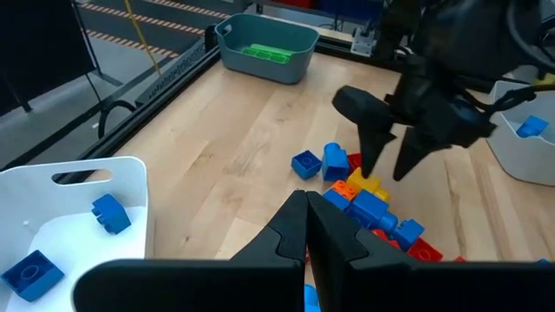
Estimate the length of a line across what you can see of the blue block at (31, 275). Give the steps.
Physical span ≈ 3.9 cm
Edge pixels: (19, 263), (47, 291)
Span in pixels = √((47 − 19)² + (291 − 263)²) = 40 px
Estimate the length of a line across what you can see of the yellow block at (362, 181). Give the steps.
Physical span ≈ 3.8 cm
Edge pixels: (351, 175), (376, 189)
Span in pixels = √((376 − 351)² + (189 − 175)²) = 29 px
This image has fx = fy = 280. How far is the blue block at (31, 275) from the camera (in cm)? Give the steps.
Depth = focal length × physical span / span in pixels = 280 × 3.9 / 40 = 27.3 cm
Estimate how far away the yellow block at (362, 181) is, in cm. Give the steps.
Depth = focal length × physical span / span in pixels = 280 × 3.8 / 29 = 36.7 cm
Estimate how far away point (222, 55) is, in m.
0.577
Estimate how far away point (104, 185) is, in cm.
31.2
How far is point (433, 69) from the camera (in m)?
0.286
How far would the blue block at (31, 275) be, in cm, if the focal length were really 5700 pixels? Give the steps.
Depth = focal length × physical span / span in pixels = 5700 × 3.9 / 40 = 555.8 cm
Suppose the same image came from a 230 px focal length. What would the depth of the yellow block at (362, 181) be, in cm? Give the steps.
Depth = focal length × physical span / span in pixels = 230 × 3.8 / 29 = 30.1 cm
